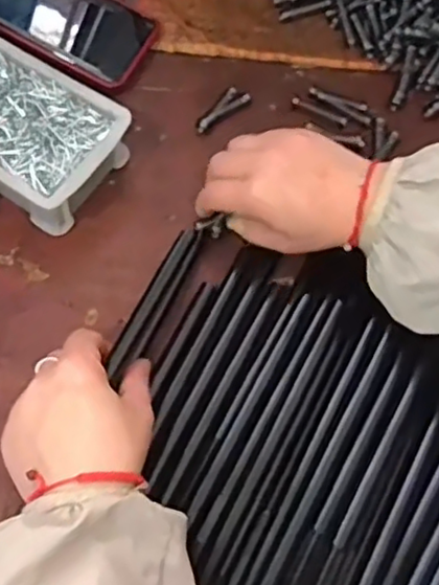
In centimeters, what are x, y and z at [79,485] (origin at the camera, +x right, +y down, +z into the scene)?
(-7.1, 9.7, 35.3)

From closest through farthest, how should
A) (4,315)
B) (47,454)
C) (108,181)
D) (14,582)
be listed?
(14,582) → (47,454) → (4,315) → (108,181)

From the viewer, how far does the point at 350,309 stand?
478 mm

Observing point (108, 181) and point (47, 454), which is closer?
point (47, 454)

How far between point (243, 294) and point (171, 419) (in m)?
0.102

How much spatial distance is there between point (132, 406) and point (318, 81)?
320mm

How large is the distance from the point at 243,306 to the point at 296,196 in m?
0.094

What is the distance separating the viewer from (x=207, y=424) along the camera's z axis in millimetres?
444

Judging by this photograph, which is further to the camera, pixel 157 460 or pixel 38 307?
pixel 38 307

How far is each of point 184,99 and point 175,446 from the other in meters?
0.272

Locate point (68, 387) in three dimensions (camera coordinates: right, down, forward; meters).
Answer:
(-0.083, 0.052, 0.378)

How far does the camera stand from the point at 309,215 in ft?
1.408

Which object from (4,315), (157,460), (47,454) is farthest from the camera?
(4,315)

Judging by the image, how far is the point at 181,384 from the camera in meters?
0.452

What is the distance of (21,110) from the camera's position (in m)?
0.474

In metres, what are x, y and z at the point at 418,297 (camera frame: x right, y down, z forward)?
(0.113, 0.002, 0.399)

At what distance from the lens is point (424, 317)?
16.07 inches

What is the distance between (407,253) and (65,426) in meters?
0.211

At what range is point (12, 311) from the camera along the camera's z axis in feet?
1.531

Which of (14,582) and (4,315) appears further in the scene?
(4,315)

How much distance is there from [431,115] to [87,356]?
1.097 feet

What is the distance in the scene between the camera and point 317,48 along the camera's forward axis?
567 mm

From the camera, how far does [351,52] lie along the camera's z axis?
56.2cm
